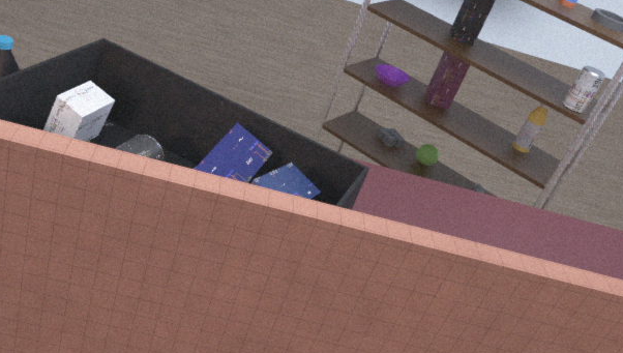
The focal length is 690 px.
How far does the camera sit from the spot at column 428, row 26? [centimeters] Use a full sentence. As far as I can tell, the spot at column 428, row 26 is 232.0 cm from the camera.
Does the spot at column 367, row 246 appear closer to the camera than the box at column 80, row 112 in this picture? Yes.
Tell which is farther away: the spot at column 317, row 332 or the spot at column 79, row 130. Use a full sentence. In terms of distance to the camera, between the spot at column 317, row 332 and the spot at column 79, row 130 the larger belongs to the spot at column 79, row 130.
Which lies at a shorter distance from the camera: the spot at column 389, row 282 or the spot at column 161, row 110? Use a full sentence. In the comparison between the spot at column 389, row 282 and the spot at column 161, row 110, the closer to the camera is the spot at column 389, row 282.
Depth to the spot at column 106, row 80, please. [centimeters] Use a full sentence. Relative to the camera, the spot at column 106, row 80 sits at a depth of 141.9 cm.
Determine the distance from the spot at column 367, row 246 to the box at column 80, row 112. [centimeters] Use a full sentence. Measured point to point, the spot at column 367, row 246 and the box at column 80, row 112 are 85.6 cm apart.
